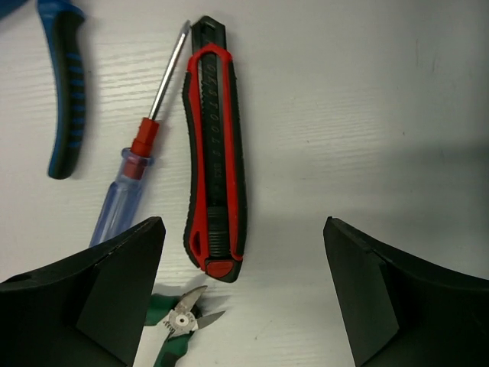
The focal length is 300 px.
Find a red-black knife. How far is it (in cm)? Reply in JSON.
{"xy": [215, 153], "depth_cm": 17.9}
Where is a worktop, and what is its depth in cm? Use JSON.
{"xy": [367, 92], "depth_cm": 18.2}
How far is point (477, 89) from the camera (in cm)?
17.9
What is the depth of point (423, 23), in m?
0.174
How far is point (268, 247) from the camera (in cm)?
20.2
